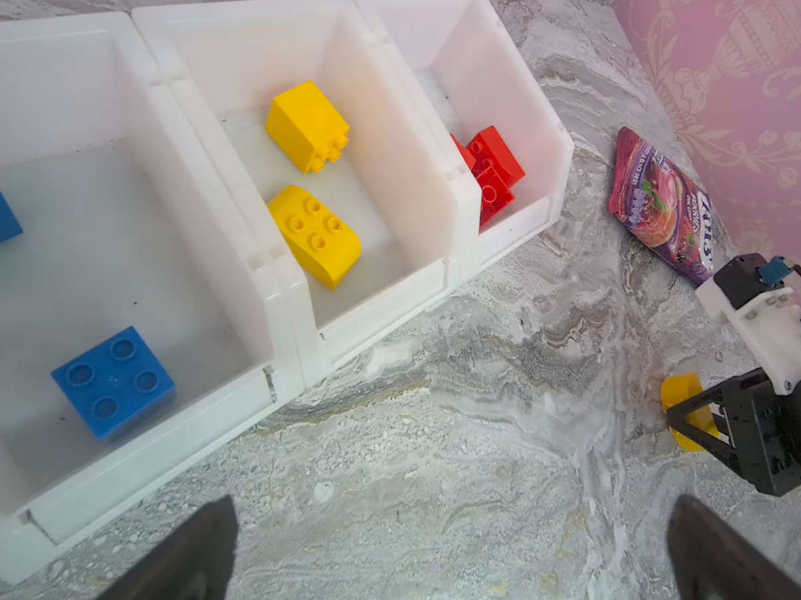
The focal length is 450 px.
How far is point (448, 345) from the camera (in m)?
0.32
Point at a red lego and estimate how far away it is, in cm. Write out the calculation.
Location: (489, 150)
Opposite edges: (475, 136), (509, 187)
Apparent span = sqrt((509 - 475)^2 + (187 - 136)^2) = 61 px
Real span: about 4.7 cm
Depth = focal length * real span / apparent span = 450 * 4.7 / 61 = 34.7 cm
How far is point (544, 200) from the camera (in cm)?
35.6
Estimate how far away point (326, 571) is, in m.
0.24
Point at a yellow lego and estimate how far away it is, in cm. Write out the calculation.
Location: (321, 238)
Opposite edges: (272, 200), (350, 268)
Apparent span = sqrt((350 - 272)^2 + (268 - 200)^2) = 103 px
Real span: about 6.0 cm
Depth = focal length * real span / apparent span = 450 * 6.0 / 103 = 26.2 cm
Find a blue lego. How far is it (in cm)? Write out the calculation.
Location: (113, 382)
Opposite edges: (92, 348), (138, 419)
Apparent span = sqrt((138 - 92)^2 + (419 - 348)^2) = 85 px
Real span: about 3.4 cm
Depth = focal length * real span / apparent span = 450 * 3.4 / 85 = 18.0 cm
